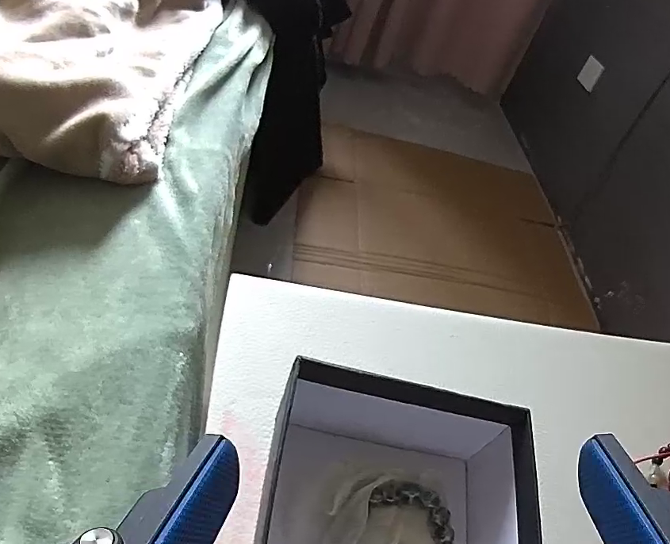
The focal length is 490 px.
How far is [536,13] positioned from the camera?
132.0cm

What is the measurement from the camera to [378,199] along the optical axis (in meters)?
1.089

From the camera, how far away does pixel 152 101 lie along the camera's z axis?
335 mm

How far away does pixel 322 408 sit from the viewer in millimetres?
204

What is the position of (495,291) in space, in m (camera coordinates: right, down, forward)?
(0.331, 0.039, 0.975)

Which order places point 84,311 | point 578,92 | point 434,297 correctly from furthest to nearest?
point 578,92, point 434,297, point 84,311

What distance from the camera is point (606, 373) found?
296 mm

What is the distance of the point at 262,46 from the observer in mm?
554

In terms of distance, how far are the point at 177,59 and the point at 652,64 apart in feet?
3.399

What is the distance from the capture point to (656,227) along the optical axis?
846 millimetres

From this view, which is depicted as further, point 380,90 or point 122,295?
point 380,90

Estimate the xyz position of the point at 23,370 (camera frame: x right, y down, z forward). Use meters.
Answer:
(-0.156, 0.044, 0.203)

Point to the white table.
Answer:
(403,334)

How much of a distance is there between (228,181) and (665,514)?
0.362 meters

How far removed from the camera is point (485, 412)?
0.193 m

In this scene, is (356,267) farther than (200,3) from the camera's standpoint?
Yes

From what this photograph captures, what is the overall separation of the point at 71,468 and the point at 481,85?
1618 mm

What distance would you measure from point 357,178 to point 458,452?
3.139ft
